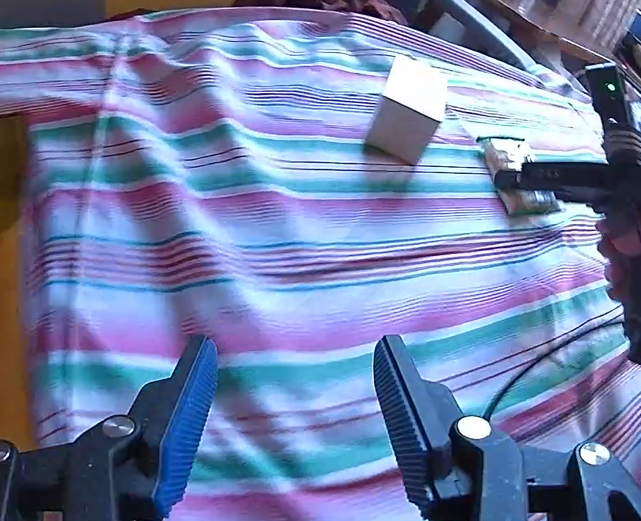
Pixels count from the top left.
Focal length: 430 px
Q: Guess how far the point at (498, 231) is from the lens. Round it.
A: 0.33 meters
Q: I need to know which of the point at (378, 84) and the point at (62, 103) is farther from the camera.
A: the point at (378, 84)
Q: Is the point at (150, 102) nearer to the point the photo was taken from than the point at (183, 280)?
A: no
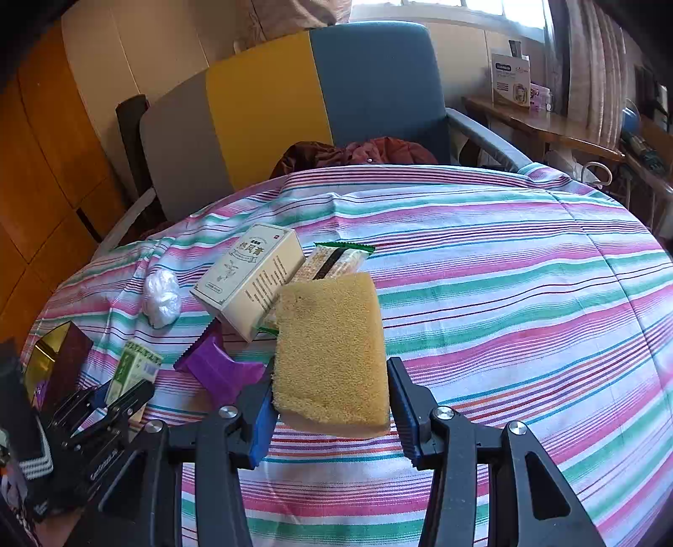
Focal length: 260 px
Q: Guess how far the point at (147, 455) is from the lens. Round it.
A: 0.05 meters
Q: I need to know which of the point at (509, 171) and the point at (324, 225) is farther from the camera.
A: the point at (509, 171)
Q: Is the point at (155, 248) nearer to the point the photo was taken from than the point at (146, 414)?
A: no
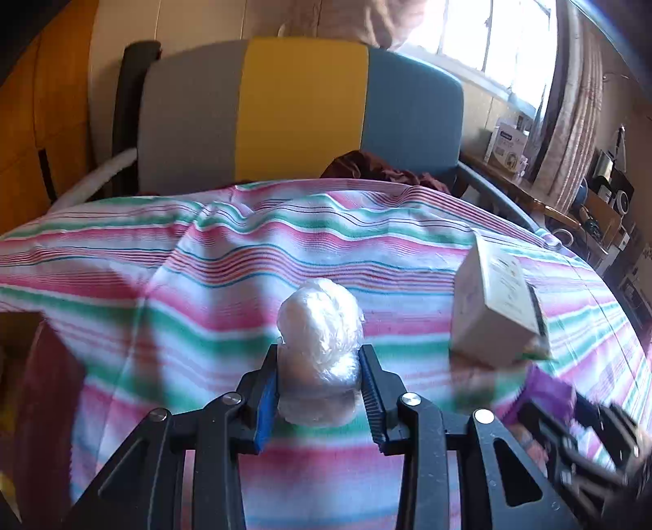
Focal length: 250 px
Q: Guess how far the point at (316, 69) is from the lens. Round it.
A: 0.54 meters
Q: I need to know which of the point at (351, 453) and the point at (292, 82) is farther from the camera.
A: the point at (292, 82)
Q: Is the point at (376, 431) nearer to the point the photo was taken from than the point at (221, 156)?
A: yes
